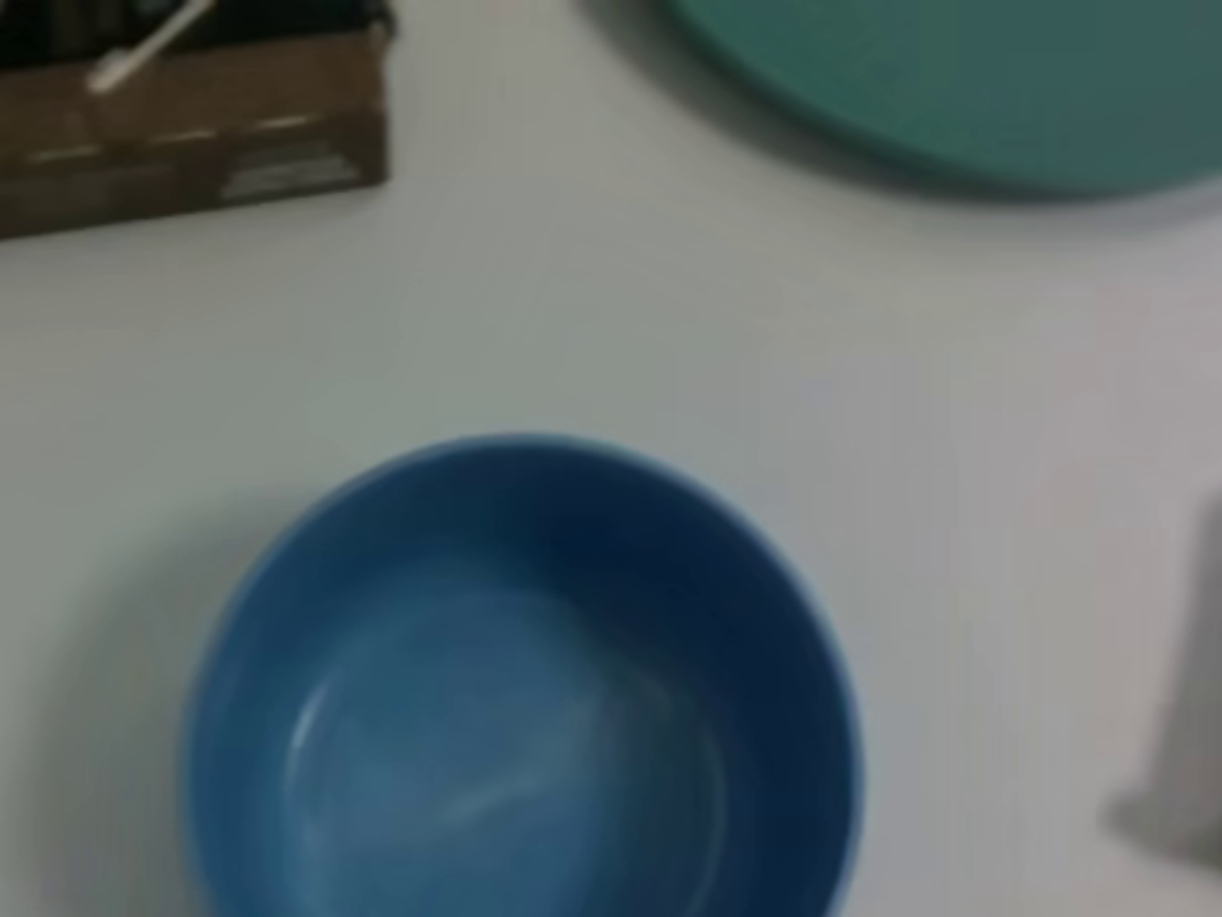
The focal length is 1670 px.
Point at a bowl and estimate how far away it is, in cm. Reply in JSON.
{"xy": [523, 767], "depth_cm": 33.3}
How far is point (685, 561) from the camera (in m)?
0.307
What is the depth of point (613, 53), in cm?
37.5
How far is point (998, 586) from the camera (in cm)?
34.3
